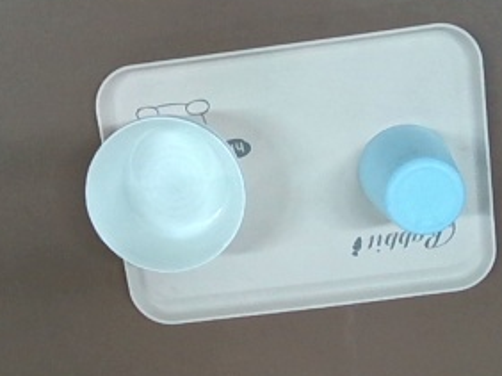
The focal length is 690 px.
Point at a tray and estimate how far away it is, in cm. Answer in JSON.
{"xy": [298, 109], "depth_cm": 55.5}
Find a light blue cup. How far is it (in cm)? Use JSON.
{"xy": [408, 170], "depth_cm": 46.9}
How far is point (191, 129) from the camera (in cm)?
51.9
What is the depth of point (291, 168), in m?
0.56
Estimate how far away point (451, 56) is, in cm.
54.2
